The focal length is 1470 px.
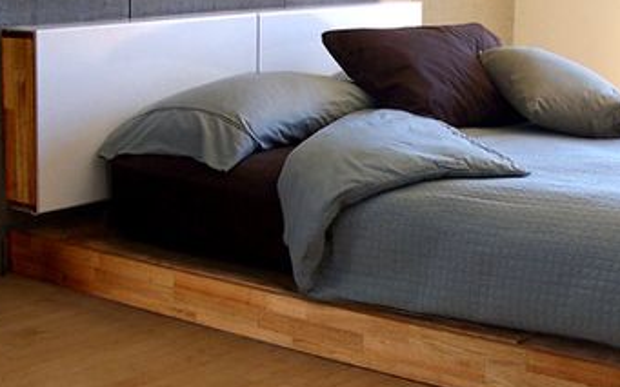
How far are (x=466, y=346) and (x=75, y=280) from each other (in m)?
1.50

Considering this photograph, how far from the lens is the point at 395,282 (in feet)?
13.0

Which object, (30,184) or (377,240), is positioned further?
(30,184)

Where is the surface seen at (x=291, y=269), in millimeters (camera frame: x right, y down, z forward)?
(-52, 221, 4318)

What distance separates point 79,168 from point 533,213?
66.2 inches

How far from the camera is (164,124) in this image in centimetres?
471

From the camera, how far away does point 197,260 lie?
454 cm

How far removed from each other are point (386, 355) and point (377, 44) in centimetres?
152

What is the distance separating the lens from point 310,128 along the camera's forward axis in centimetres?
476

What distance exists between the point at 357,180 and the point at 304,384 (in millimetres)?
568

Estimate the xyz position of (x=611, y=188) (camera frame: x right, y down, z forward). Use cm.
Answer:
(84, -1, 404)

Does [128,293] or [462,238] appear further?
[128,293]

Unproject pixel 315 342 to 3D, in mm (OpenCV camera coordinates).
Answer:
(16, 410, 4101)

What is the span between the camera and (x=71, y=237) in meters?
4.82

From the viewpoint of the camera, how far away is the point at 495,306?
375cm

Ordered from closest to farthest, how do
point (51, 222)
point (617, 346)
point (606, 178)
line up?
1. point (617, 346)
2. point (606, 178)
3. point (51, 222)

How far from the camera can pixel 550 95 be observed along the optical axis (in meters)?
5.07

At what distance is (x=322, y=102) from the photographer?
485 cm

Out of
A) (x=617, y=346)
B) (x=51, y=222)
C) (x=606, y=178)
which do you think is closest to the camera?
(x=617, y=346)

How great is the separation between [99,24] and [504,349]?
1.87 metres

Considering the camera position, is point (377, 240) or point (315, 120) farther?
point (315, 120)

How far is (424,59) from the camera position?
5097mm

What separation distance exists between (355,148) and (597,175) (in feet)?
2.45
